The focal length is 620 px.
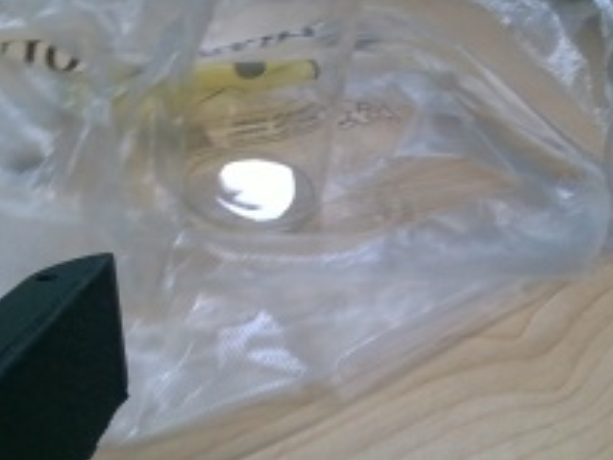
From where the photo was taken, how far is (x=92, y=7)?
0.240m

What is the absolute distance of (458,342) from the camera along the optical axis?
22.9 centimetres

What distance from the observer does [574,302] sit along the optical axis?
0.258 meters

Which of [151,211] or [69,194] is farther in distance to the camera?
[151,211]

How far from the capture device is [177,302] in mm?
190

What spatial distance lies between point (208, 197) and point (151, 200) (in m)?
0.063

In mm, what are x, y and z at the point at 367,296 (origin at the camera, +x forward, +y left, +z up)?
(222, -22, -24)

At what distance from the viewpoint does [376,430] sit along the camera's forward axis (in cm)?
19.5

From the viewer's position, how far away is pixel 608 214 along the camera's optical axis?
283 mm

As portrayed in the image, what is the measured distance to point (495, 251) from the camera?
10.26 inches

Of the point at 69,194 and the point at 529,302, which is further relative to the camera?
the point at 529,302

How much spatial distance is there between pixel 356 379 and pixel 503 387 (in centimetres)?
5.5

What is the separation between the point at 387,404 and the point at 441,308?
0.048m

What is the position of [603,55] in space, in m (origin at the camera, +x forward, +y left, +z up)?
(0.249, -0.121, 0.071)

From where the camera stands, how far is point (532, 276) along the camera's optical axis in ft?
0.853

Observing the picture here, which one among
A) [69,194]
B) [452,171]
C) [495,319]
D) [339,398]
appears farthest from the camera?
[452,171]

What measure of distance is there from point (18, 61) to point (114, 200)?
0.165 feet
